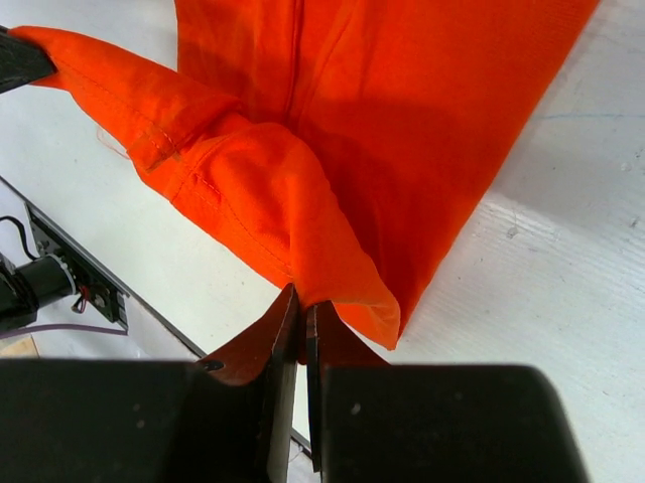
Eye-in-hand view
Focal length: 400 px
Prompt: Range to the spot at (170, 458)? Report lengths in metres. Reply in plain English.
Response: The spot at (170, 458) has a depth from the camera of 0.029 m.

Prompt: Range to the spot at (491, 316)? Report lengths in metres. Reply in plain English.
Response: The spot at (491, 316) has a depth from the camera of 0.214 m.

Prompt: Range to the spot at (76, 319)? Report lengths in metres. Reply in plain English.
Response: The spot at (76, 319) has a depth from the camera of 0.669 m.

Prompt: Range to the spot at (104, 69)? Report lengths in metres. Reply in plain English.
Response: The spot at (104, 69) has a depth from the camera of 0.185 m.

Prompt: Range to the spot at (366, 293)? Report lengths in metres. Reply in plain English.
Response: The spot at (366, 293) has a depth from the camera of 0.155 m.

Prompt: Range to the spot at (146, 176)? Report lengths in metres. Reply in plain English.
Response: The spot at (146, 176) has a depth from the camera of 0.179 m.

